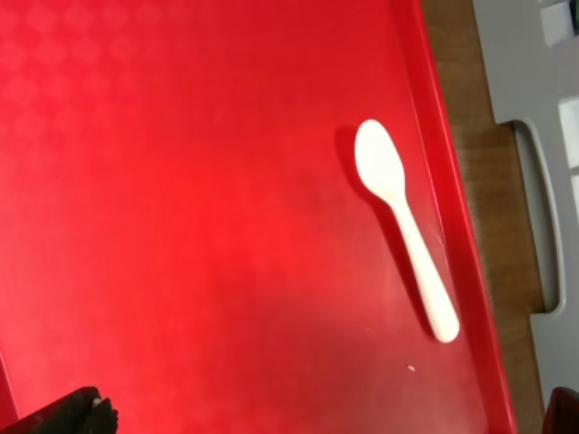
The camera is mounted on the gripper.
how far r the fingers from the red serving tray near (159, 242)
Answer:
7.1 inches
left or right of the jaws: the white spoon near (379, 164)
Answer:
right
What is the forward (approach-axis) distance from the jaw tips to the white spoon?
Answer:
8.6 inches
